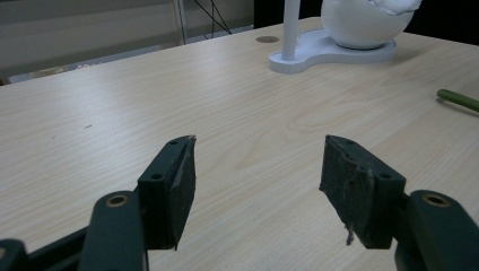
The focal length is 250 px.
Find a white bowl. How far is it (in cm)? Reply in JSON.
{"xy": [359, 27], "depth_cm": 35.4}
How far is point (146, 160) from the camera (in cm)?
21.9
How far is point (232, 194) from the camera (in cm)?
18.5
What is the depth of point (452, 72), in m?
0.346
